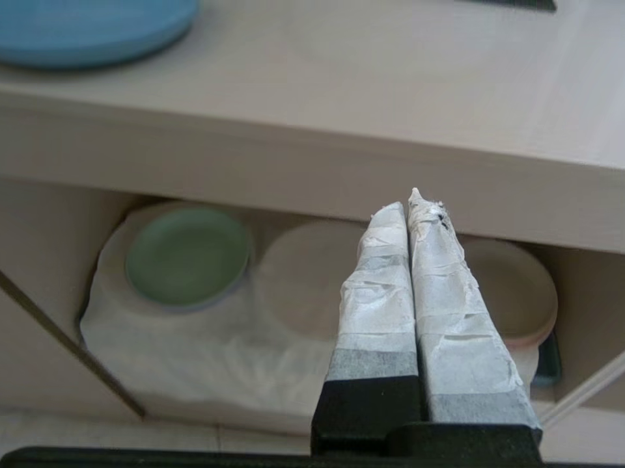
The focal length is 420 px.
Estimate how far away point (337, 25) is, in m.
0.405
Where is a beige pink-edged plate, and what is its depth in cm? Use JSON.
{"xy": [521, 292], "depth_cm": 73.0}
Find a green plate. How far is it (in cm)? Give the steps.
Location: (185, 257)
Edge pixels: (132, 237), (243, 274)
Apparent size = √((243 − 132)² + (274 − 237)²) = 117 px
Real size ≈ 20.1 cm
Depth = focal length × real size / apparent size = 420 × 20.1 / 117 = 72.2 cm
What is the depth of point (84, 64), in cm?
30.8
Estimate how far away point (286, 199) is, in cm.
37.0
